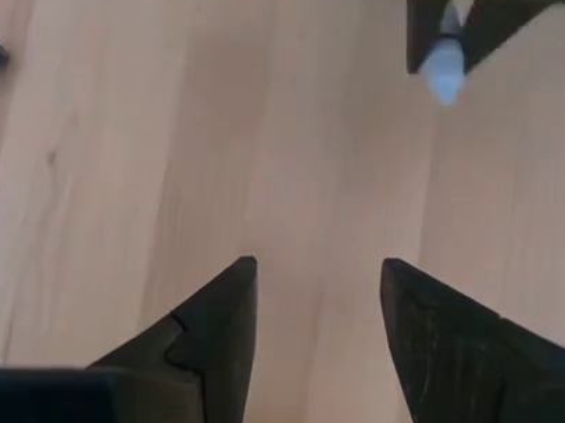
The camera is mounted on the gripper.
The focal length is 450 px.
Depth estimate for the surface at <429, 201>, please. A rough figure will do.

24 centimeters

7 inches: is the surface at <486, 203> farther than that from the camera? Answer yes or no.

yes

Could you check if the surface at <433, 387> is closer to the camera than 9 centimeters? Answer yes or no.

yes

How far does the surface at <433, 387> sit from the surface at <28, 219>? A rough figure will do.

23 centimeters

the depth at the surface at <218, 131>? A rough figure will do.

24 centimeters

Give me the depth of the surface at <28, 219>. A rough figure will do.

23 centimeters

